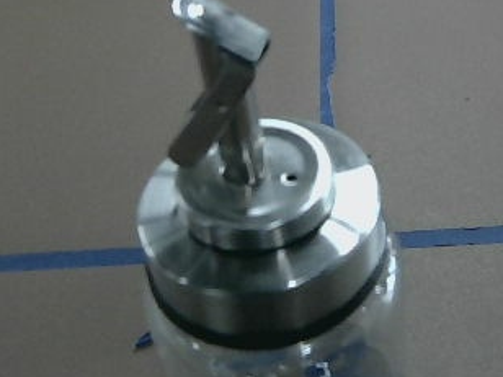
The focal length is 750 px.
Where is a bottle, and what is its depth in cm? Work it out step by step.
Location: (273, 301)
Endpoints: (142, 247), (392, 236)
Size in pixels = √((392 - 142)² + (247 - 236)²) = 250 px
Physical size ≈ 5.2 cm
Distance from the camera = focal length × physical size / size in pixels = 750 × 5.2 / 250 = 15.6 cm
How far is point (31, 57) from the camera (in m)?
0.478
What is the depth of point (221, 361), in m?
0.153
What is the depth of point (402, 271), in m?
0.344
